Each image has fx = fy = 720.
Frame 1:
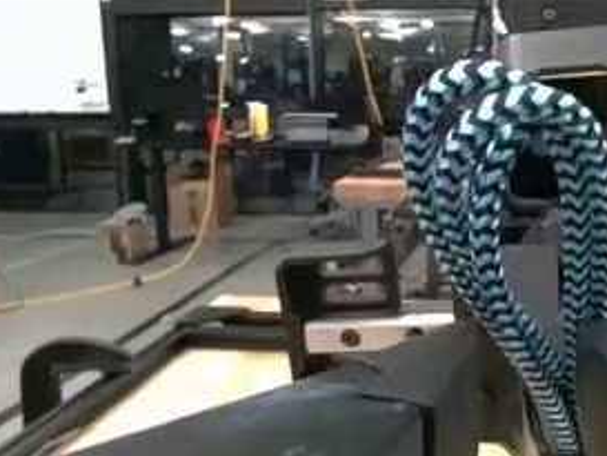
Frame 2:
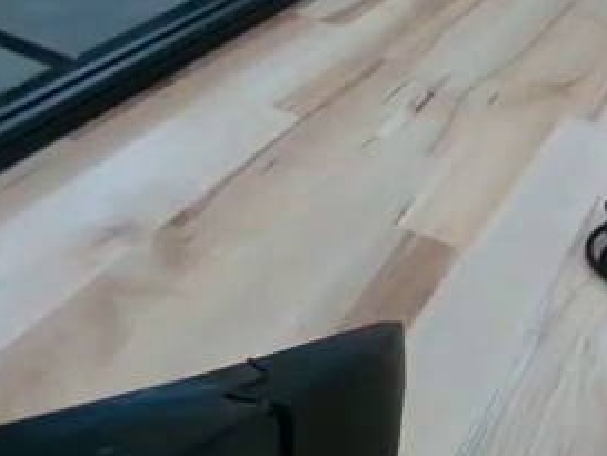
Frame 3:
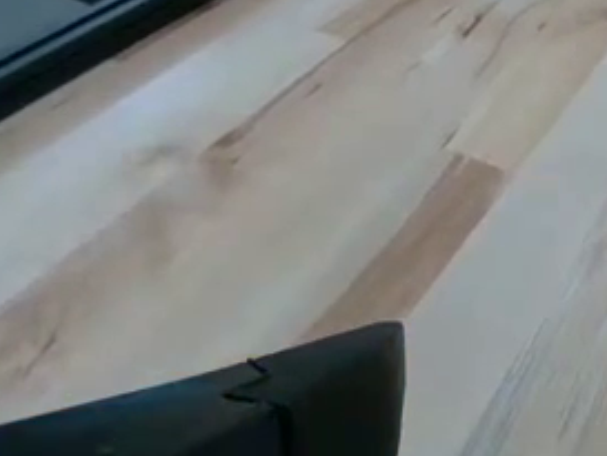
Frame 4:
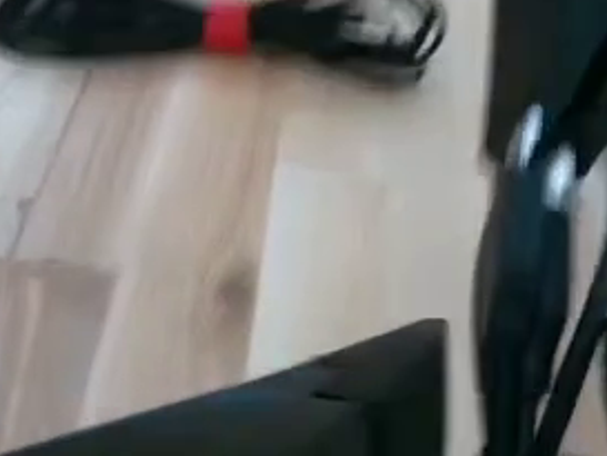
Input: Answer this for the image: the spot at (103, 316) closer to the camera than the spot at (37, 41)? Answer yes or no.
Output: Yes
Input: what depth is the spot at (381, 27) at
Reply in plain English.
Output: The camera is 0.33 meters from the spot at (381, 27).
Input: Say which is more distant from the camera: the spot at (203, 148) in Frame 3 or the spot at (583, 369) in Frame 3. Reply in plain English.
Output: That would be the spot at (203, 148) in Frame 3.
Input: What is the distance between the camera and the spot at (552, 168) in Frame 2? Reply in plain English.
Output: Depth: 0.39 meters.
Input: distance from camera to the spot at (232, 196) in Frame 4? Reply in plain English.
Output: 0.28 meters.
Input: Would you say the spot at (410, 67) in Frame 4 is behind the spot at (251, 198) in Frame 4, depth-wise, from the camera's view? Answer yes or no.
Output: Yes
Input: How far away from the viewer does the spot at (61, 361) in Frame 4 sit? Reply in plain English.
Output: About 0.23 meters.
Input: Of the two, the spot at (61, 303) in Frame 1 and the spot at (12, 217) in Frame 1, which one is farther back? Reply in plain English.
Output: the spot at (12, 217) in Frame 1
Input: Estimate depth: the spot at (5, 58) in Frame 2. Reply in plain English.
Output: It's about 2.02 meters away.
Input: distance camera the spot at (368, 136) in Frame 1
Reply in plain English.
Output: The camera is 3.69 meters from the spot at (368, 136) in Frame 1.
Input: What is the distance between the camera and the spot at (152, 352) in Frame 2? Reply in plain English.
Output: 0.31 meters or so.
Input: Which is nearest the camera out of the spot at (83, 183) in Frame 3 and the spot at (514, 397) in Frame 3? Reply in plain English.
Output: The spot at (514, 397) in Frame 3 is in front.
